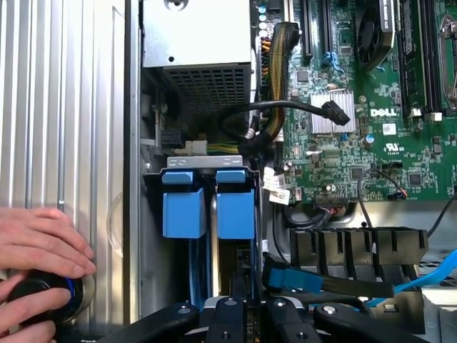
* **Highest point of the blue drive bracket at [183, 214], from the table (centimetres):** 16
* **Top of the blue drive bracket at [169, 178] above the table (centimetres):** 17
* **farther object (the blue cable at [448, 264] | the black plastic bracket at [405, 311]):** black plastic bracket
